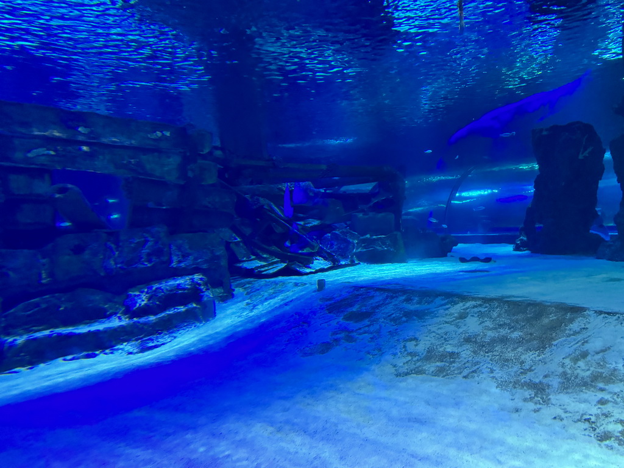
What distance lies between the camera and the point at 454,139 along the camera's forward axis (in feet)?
67.2

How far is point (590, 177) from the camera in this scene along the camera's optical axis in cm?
1117

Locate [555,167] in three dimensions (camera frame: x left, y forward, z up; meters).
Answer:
(-8.42, 11.73, 2.29)

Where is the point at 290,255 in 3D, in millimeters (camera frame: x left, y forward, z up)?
(627, 9820, -609)

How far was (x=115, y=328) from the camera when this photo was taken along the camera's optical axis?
580cm

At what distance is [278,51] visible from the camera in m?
9.77

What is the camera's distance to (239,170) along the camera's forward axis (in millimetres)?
10164

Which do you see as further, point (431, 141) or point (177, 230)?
point (431, 141)

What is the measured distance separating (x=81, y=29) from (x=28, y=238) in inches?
217

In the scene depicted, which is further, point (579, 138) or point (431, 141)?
point (431, 141)

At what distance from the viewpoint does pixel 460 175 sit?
28047 mm

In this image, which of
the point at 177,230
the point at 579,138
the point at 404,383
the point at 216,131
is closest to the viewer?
the point at 404,383

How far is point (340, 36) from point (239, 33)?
266 centimetres

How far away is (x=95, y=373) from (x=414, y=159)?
940 inches

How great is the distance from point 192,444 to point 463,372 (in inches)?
102

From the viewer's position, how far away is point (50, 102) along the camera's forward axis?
46.4 feet

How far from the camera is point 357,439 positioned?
8.70ft

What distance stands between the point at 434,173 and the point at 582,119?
35.0 feet

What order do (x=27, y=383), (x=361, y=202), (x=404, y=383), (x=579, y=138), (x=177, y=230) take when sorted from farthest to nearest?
1. (x=361, y=202)
2. (x=579, y=138)
3. (x=177, y=230)
4. (x=27, y=383)
5. (x=404, y=383)

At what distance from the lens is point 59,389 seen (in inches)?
164

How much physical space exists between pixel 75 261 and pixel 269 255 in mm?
4723

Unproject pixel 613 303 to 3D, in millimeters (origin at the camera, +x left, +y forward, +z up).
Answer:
(-3316, 3730, -761)

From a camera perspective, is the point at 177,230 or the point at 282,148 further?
the point at 282,148
